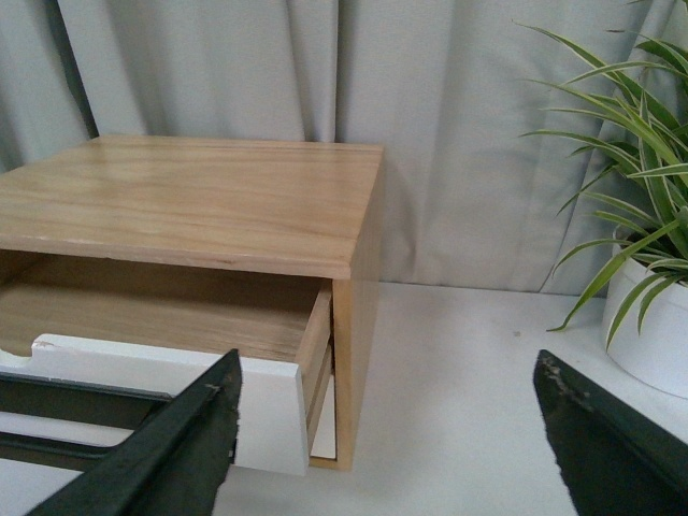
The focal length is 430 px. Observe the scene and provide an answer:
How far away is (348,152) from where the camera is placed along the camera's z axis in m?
0.474

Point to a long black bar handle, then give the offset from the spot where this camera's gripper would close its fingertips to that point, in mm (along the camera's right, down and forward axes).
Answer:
(76, 403), offset (-153, 54, 130)

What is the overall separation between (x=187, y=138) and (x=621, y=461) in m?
0.558

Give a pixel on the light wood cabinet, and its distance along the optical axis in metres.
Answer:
(195, 199), 0.357 metres

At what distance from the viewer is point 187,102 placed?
532 mm

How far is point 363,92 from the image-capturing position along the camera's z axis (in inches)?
19.12

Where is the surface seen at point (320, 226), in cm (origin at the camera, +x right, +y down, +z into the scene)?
(-1.7, -2.7, 31.0)

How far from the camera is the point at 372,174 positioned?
1.343ft

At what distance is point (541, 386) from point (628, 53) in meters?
0.485

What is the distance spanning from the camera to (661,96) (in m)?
0.431

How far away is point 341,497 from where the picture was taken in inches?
13.93

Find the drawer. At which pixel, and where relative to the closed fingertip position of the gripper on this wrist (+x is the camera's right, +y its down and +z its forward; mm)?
(266,416), offset (-48, 56, 117)

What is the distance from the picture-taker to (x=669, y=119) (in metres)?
0.421

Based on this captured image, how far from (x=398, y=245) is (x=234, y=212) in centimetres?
30.6

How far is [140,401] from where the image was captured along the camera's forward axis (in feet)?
0.729

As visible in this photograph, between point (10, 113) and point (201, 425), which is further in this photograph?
point (10, 113)

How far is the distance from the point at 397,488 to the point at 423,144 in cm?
36.7

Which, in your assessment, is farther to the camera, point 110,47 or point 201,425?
point 110,47

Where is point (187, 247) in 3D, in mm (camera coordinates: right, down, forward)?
(-103, -10, 281)

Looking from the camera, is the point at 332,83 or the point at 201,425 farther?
the point at 332,83
